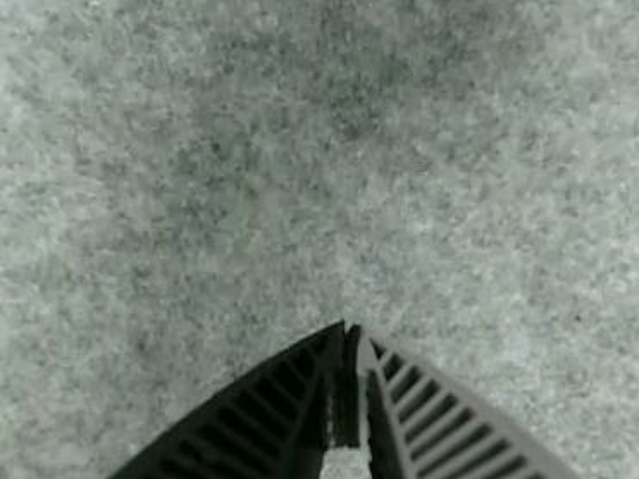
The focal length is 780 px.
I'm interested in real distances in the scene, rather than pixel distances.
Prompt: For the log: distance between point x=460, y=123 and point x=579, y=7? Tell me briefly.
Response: 1.4 in

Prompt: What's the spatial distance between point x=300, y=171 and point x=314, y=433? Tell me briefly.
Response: I get 2.6 in.

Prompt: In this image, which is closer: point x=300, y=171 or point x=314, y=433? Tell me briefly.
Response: Point x=314, y=433 is nearer.

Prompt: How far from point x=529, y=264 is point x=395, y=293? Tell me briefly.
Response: They're about 1.2 in apart.

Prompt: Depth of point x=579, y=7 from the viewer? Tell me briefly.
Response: Somewhere near 6.5 in.

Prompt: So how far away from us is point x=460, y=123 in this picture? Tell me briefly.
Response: Roughly 6.5 in from the viewpoint.

